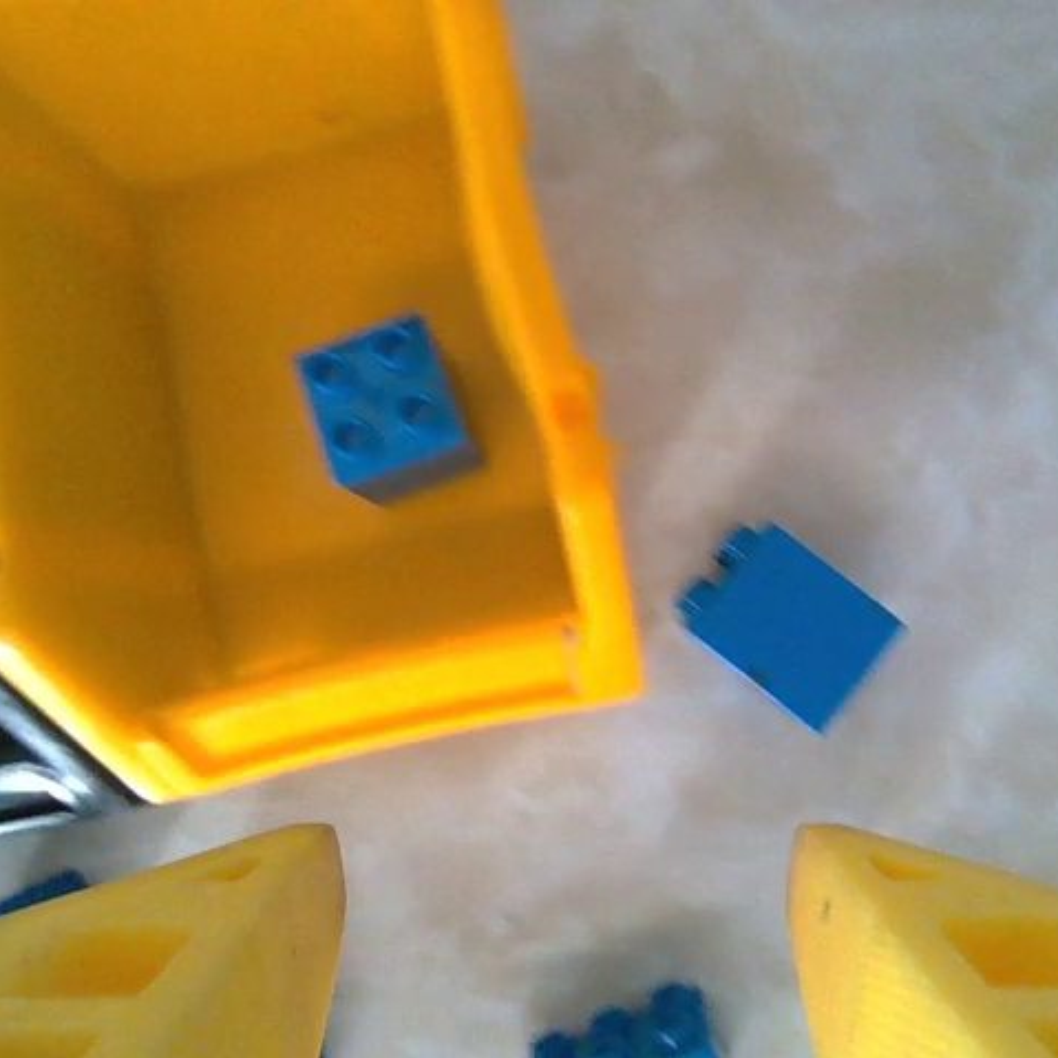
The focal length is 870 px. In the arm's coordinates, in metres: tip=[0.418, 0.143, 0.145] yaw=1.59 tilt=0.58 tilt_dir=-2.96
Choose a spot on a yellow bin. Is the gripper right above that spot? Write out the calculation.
Yellow bin: pixel (517, 288)
Going straight down, the gripper lands at: (617, 738)
Gap right in the picture: about -0.014 m
Gap up in the picture: about 0.089 m
Picture right, in the arm's axes = (cos(yaw), sin(yaw)) = (cos(1.59), sin(1.59)) = (-0.019, 1.000)
Picture up, in the arm's axes = (-sin(yaw), cos(yaw)) = (-1.000, -0.019)
Move = gap right * picture right + gap up * picture up = -0.014 * (-0.019, 1.000) + 0.089 * (-1.000, -0.019) = (-0.089, -0.016) m
New position = tip + move = (0.418, 0.143) + (-0.089, -0.016) = (0.329, 0.127) m
Distance to move = sqrt((-0.089)^2 + (-0.016)^2) = 0.090 m
Lined up (within 0.02 m)? 0.090 >= 0.02, so no
